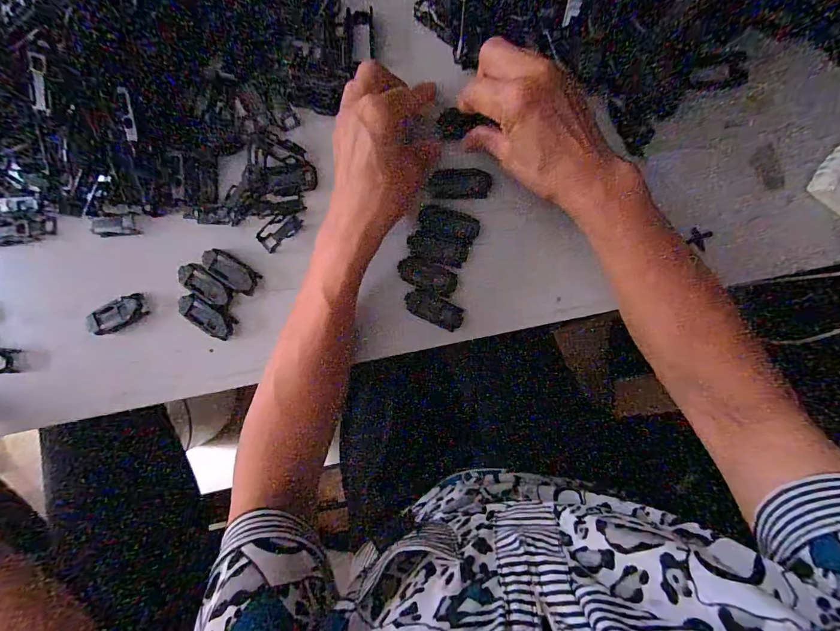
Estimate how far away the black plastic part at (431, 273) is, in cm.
31.9
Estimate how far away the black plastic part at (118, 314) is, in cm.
33.3
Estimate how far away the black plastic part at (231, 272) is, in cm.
32.7
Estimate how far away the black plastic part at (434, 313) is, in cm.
32.1
